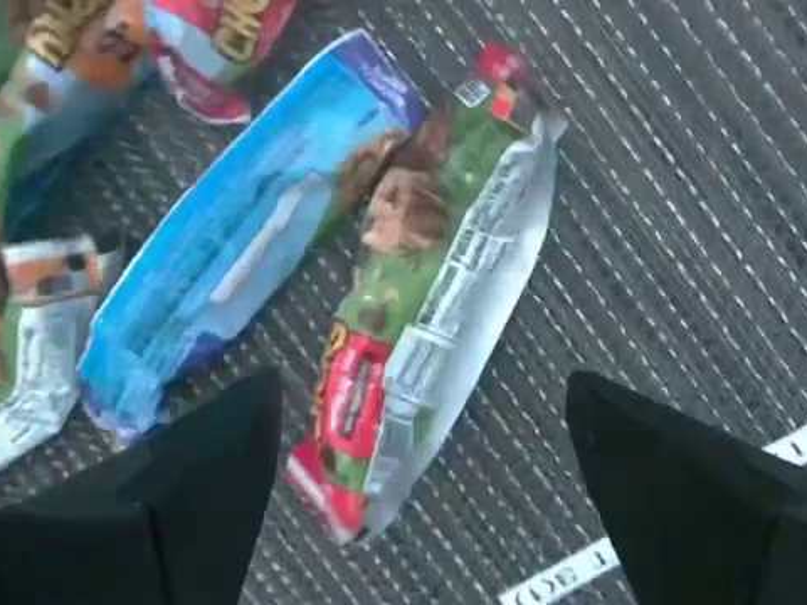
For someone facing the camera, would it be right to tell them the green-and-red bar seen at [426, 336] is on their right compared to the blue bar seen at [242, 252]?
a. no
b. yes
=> a.
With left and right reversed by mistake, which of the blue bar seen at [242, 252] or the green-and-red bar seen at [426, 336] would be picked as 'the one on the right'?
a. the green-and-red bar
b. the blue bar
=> b.
